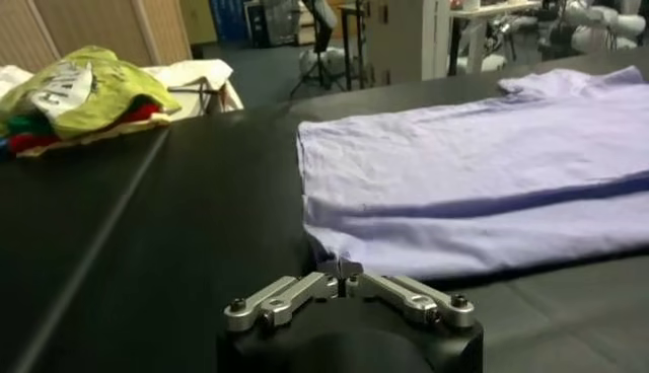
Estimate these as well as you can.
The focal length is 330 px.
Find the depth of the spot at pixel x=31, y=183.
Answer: 43.6 centimeters
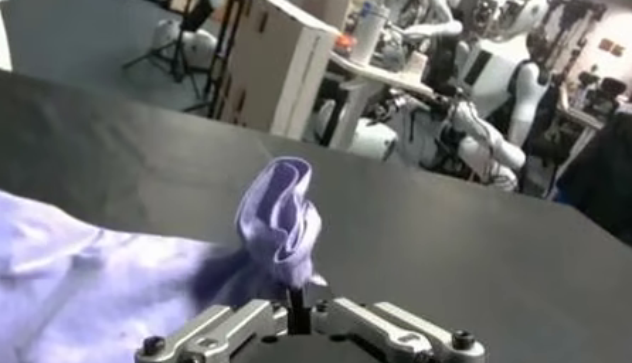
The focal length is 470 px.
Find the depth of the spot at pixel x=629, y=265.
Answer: 74.6 centimeters
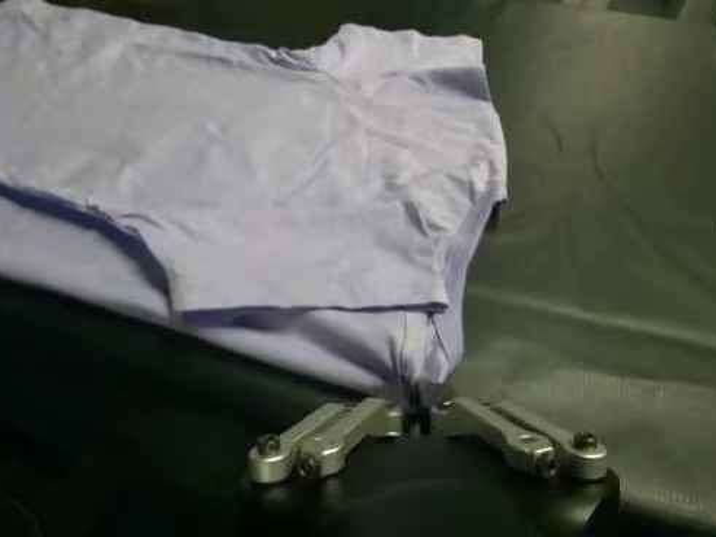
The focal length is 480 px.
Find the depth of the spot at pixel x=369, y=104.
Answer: 40.6 centimeters
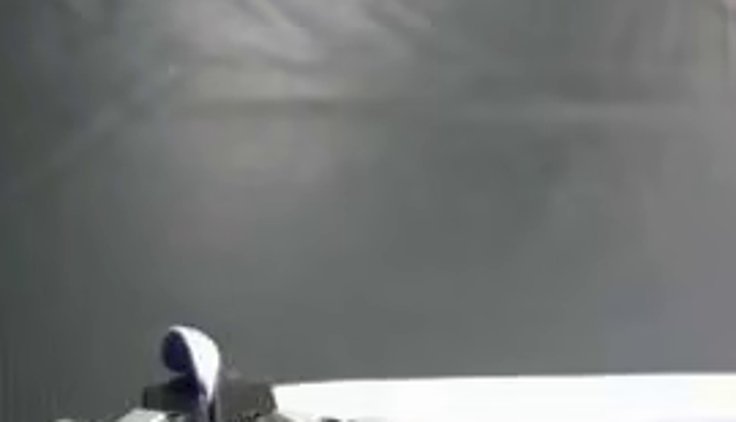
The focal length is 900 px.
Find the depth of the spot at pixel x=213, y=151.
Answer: 33.1 centimeters
